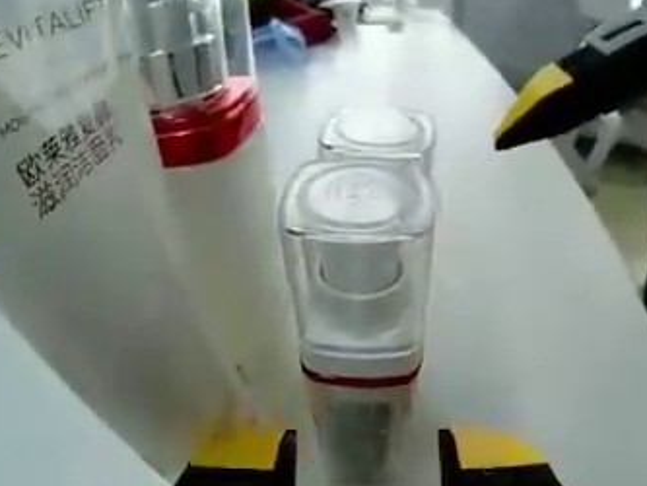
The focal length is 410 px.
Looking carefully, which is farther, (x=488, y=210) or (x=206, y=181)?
(x=488, y=210)

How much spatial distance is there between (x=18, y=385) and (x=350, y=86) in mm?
505

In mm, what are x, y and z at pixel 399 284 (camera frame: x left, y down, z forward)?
(-13, 7, 70)

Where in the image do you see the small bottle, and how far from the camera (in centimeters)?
(358, 312), 7.2 centimeters

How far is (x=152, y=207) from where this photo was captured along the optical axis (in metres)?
0.073

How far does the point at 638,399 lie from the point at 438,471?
0.361ft

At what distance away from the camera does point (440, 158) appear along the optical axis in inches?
13.67

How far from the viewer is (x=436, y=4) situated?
1.786 meters

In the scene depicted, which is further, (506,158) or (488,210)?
(506,158)

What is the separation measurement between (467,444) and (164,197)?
92 mm

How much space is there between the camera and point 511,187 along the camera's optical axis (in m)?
0.302

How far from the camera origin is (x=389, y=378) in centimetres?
8.1

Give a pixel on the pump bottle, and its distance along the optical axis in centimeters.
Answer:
(203, 69), 9.3 centimeters

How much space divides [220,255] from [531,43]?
1.457m

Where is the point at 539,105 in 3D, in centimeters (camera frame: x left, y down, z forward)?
(-9.2, -6.0, 15.4)

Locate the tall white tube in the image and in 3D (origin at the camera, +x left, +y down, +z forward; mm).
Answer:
(34, 107), at (39, -18, 43)

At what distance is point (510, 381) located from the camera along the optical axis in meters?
0.169

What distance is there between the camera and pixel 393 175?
0.075m

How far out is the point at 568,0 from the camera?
1.047 meters

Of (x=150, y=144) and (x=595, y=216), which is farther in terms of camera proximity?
(x=595, y=216)
